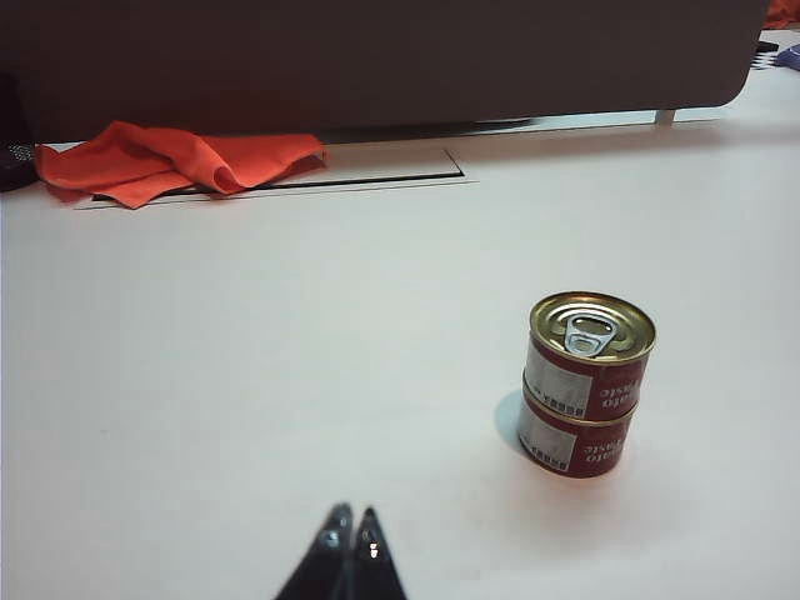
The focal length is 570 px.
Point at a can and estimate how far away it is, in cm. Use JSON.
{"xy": [590, 344], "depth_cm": 24.4}
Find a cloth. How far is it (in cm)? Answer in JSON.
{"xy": [131, 163], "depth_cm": 61.7}
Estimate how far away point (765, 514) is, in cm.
25.9
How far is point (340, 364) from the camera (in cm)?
34.9
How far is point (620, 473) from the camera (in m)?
0.279
